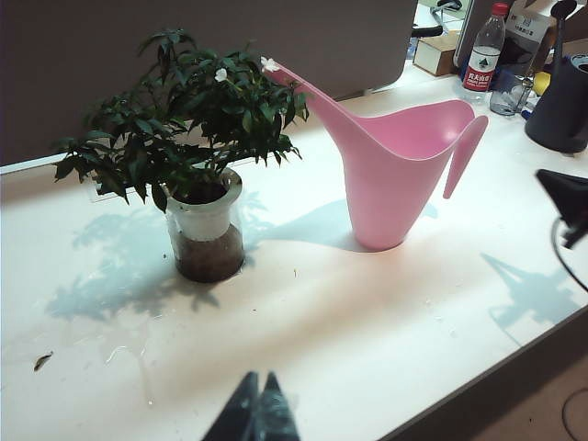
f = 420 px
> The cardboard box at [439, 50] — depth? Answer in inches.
Close to 47 in.
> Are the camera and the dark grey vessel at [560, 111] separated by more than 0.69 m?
yes
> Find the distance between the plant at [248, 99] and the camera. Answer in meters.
About 0.40 m from the camera.
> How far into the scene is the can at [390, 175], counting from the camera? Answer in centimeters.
About 53 cm from the camera.
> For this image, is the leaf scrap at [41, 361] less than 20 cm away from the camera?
no
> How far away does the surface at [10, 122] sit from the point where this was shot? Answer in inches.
About 28 in.
